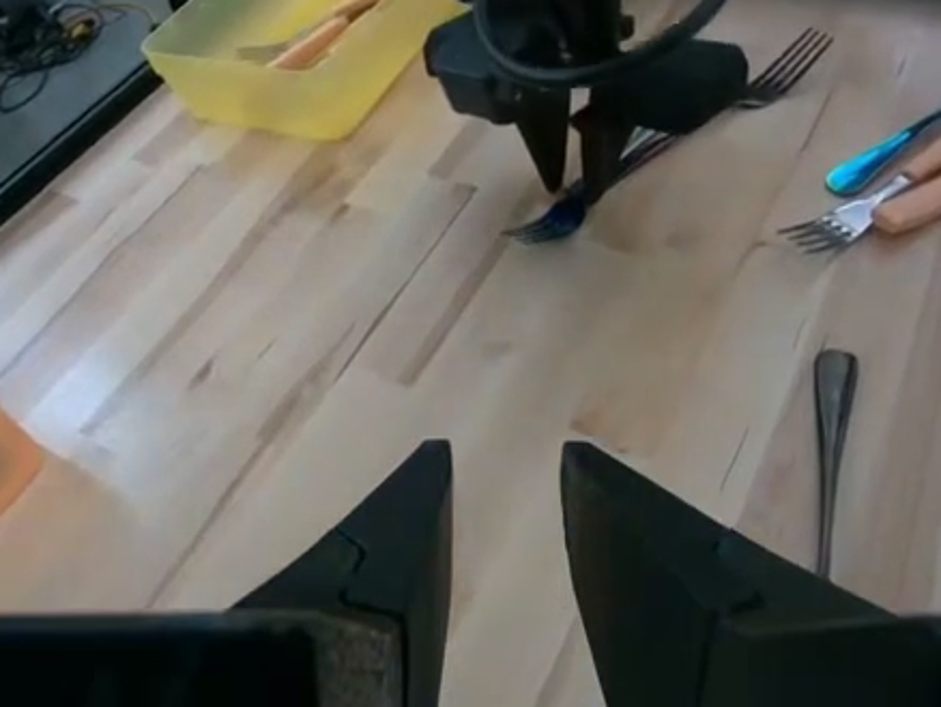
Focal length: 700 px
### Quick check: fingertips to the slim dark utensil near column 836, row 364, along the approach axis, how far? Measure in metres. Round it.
0.22 metres

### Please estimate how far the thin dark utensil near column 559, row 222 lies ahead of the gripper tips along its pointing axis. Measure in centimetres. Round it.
34 centimetres

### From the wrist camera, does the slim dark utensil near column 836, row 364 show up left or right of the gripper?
right

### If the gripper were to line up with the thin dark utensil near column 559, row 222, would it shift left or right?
right

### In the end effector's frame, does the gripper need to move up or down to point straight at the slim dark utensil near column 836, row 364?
down

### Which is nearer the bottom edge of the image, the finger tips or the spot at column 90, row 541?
the spot at column 90, row 541

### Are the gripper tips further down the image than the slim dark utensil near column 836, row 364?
yes

